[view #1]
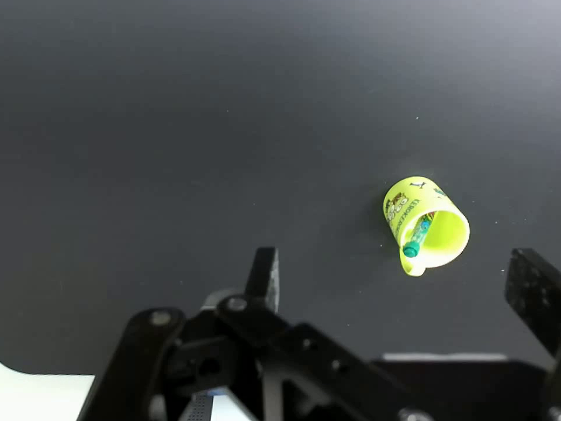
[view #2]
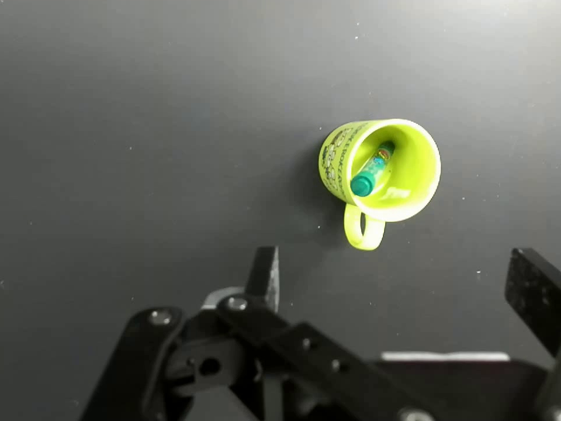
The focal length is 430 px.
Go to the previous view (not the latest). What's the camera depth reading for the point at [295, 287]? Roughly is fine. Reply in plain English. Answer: The point at [295, 287] sits about 66 centimeters away.
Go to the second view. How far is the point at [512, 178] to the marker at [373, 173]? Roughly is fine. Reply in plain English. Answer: They're about 24 centimeters apart.
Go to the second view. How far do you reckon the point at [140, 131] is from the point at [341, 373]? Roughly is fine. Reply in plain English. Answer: Estimated: 36 centimeters.
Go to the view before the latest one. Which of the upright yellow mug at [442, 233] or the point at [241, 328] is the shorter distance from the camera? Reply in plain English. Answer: The point at [241, 328].
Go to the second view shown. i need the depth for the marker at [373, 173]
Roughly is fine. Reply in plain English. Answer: Around 35 centimeters.
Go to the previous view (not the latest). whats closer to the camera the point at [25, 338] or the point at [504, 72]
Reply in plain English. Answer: The closer one is the point at [504, 72].
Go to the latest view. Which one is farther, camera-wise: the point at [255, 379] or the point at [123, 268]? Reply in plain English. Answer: My answer is the point at [123, 268].
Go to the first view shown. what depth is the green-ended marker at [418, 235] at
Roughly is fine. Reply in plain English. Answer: Somewhere near 51 centimeters.
